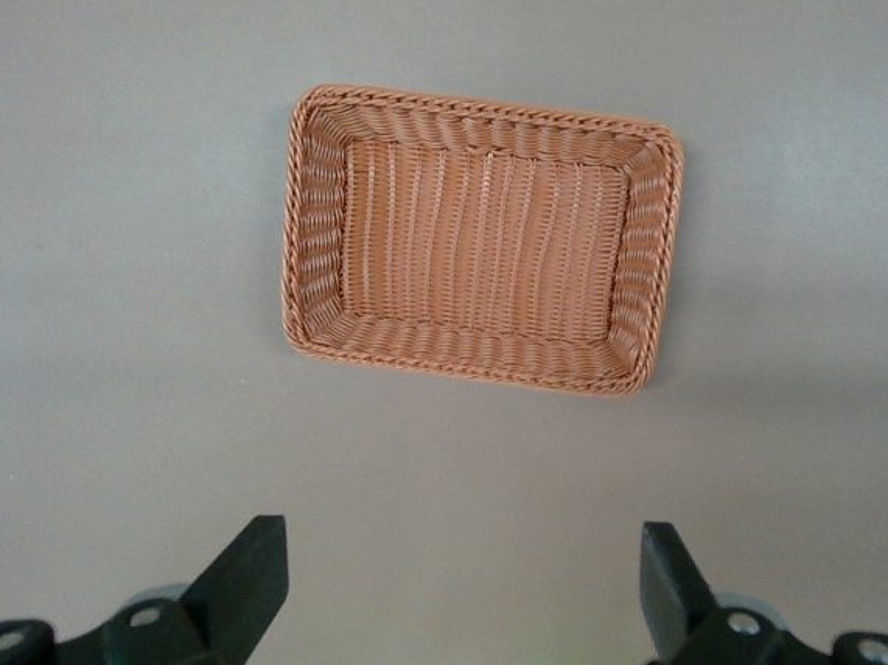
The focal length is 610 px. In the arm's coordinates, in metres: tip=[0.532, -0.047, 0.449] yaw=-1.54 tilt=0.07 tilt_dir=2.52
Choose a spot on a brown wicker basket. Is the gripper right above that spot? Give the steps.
Brown wicker basket: at (479, 107)
Where the gripper would land: (512, 324)
Gap right in the picture ≈ -0.024 m
Gap up in the picture ≈ 0.196 m
Picture right, in the arm's axes = (cos(yaw), sin(yaw)) = (cos(-1.54), sin(-1.54)) = (0.031, -1.000)
Picture up, in the arm's axes = (-sin(yaw), cos(yaw)) = (1.000, 0.031)
Move = gap right * picture right + gap up * picture up = -0.024 * (0.031, -1.000) + 0.196 * (1.000, 0.031) = (0.195, 0.030) m
Goal = tip + move = (0.532, -0.047) + (0.195, 0.030) = (0.727, -0.017) m
Distance to move = sqrt(0.195^2 + 0.030^2) = 0.197 m
Lined up (within 0.02 m)? 0.197 >= 0.02, so no
